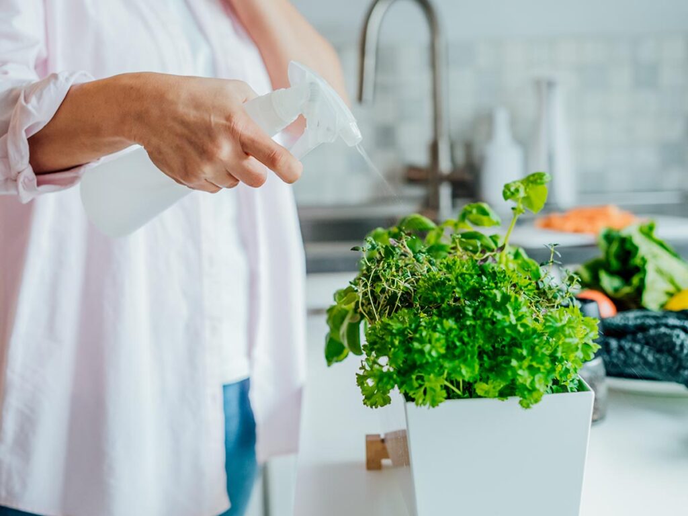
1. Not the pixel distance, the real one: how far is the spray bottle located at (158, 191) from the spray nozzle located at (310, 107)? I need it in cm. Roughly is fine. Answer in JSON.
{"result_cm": 18}
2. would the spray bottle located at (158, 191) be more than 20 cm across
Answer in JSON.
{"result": false}
